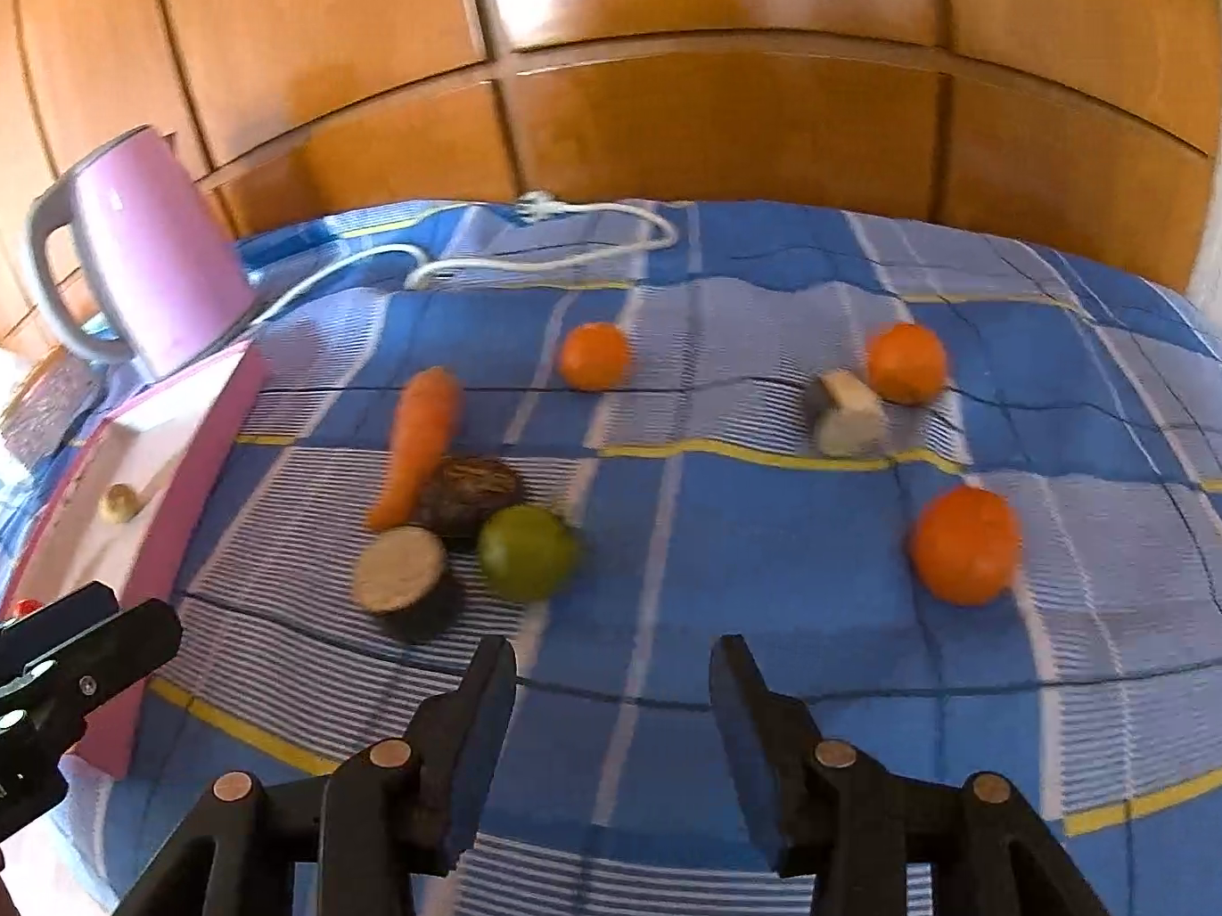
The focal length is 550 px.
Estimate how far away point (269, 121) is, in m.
0.393
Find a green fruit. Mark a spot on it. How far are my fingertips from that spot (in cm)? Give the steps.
Where the fingertips would meet: at (615, 652), depth ≈ 12.9 cm
Green fruit: at (526, 545), depth ≈ 17.2 cm
Ahead = object depth − fingertip depth = 17.2 − 12.9 = 4.3 cm
Right of the fingertips ≈ -2.8 cm
Down from the fingertips ≈ -2.2 cm
Straight-line distance = √(ahead² + right² + down²) = √(4.3² + (-2.8)² + (-2.2)²) = 5.6 cm
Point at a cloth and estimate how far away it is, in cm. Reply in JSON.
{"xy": [601, 794], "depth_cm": 13.4}
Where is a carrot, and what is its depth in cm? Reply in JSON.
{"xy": [427, 413], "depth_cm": 23.5}
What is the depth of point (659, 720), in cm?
14.9
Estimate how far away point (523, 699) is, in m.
0.159
